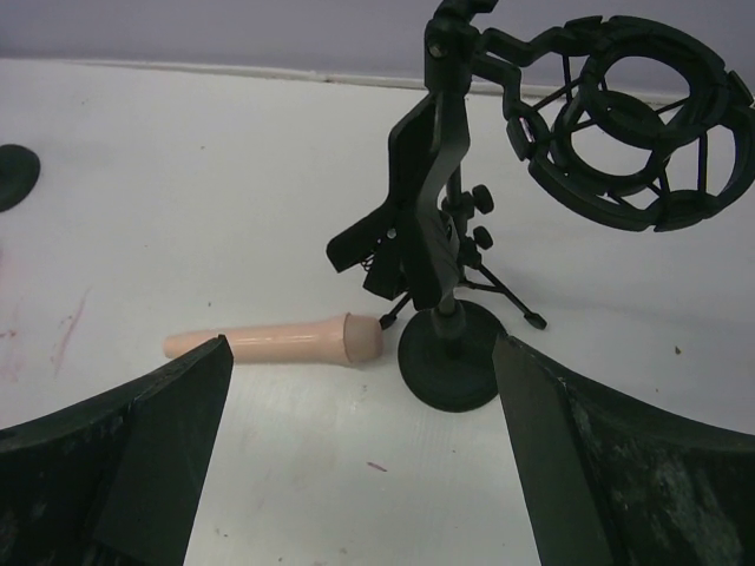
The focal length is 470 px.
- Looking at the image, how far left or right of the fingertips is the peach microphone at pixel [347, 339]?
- 2.4 centimetres to the left
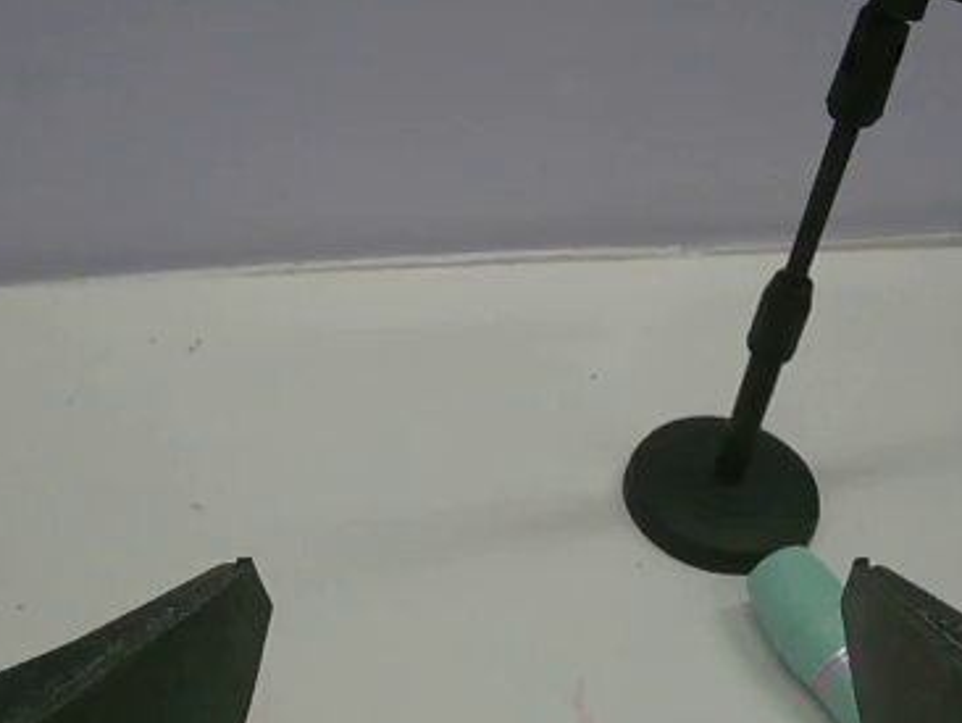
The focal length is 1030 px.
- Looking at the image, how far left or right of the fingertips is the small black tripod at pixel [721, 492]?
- 7.5 centimetres to the right
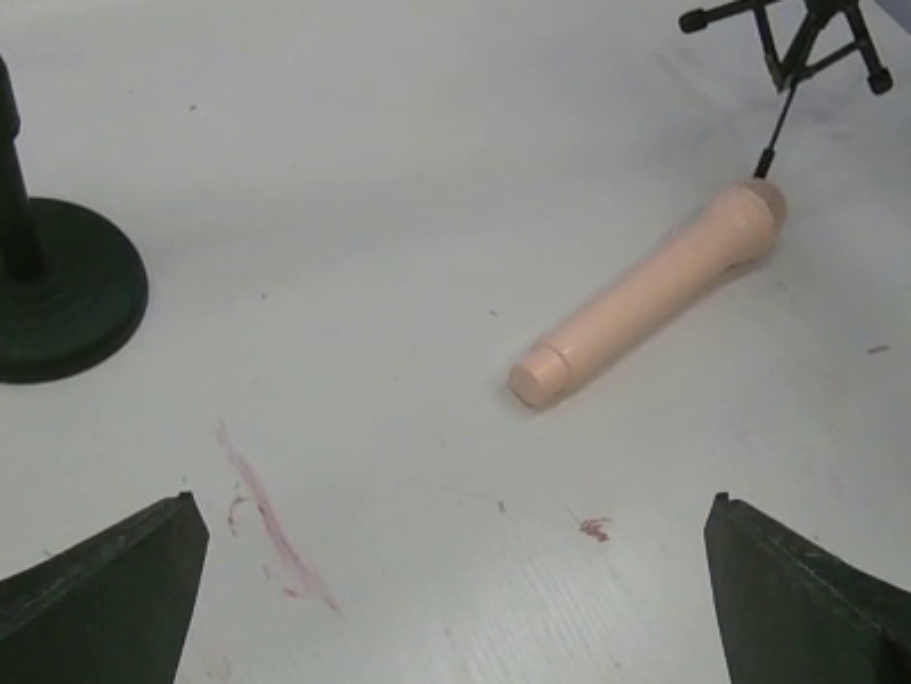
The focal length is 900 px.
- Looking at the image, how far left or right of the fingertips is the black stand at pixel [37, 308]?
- 21.3 centimetres to the left
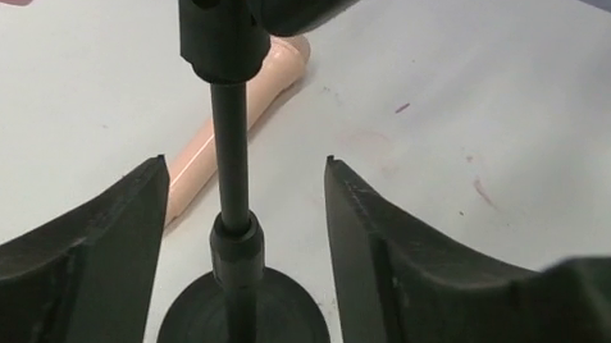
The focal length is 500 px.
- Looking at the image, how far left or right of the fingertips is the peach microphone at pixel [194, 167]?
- 5.0 centimetres to the left
